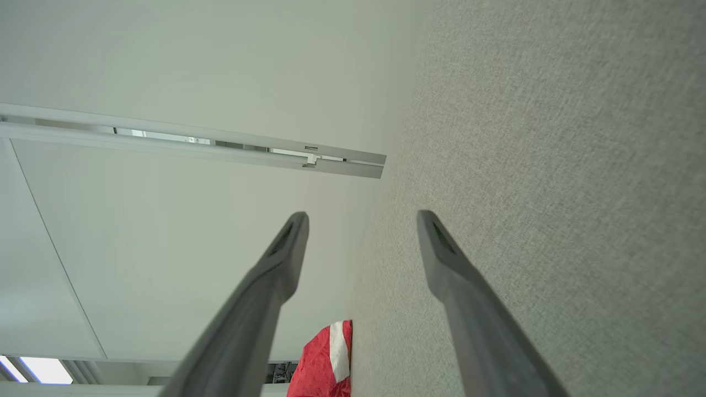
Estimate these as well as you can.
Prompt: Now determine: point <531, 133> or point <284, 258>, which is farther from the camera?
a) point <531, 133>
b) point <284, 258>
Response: a

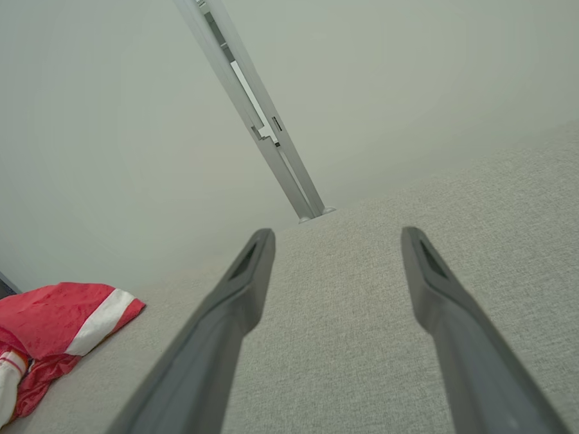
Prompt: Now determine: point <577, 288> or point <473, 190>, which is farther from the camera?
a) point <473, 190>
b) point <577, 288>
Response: a

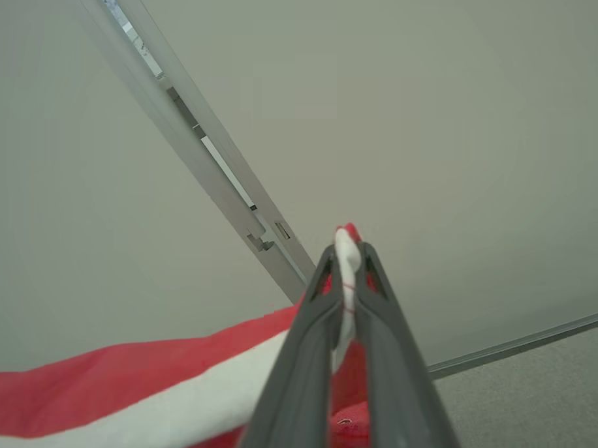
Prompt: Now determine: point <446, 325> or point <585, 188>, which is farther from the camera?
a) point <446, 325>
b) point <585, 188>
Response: a

